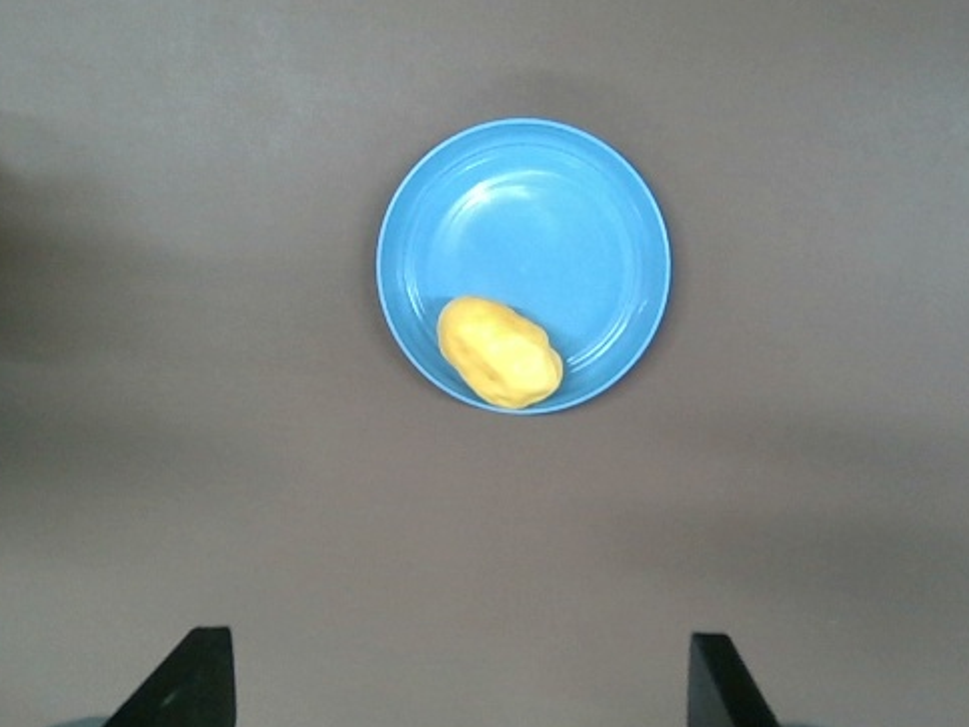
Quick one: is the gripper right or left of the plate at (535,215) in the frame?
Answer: left
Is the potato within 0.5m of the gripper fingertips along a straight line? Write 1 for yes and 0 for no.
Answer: 1
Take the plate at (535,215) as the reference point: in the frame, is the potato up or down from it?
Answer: down
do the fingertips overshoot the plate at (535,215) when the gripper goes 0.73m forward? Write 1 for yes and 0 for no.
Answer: 1
